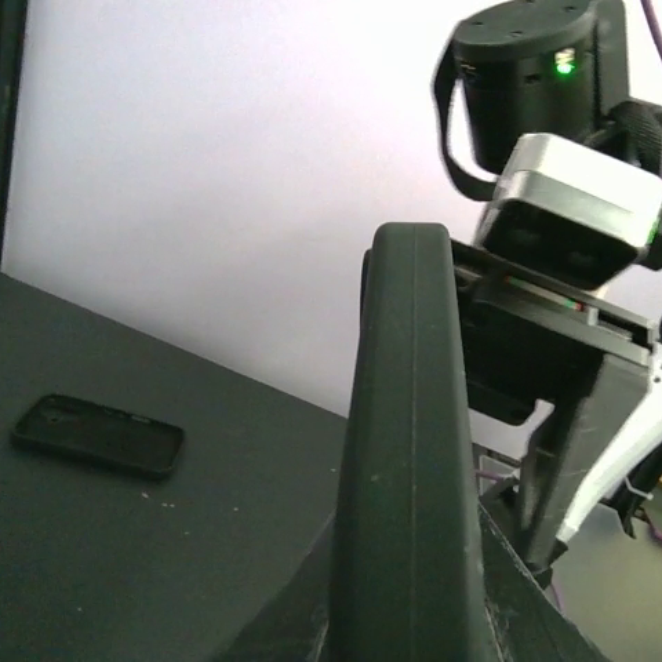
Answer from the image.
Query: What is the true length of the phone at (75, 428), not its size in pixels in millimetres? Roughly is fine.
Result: 152
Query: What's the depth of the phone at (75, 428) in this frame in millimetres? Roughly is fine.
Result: 545
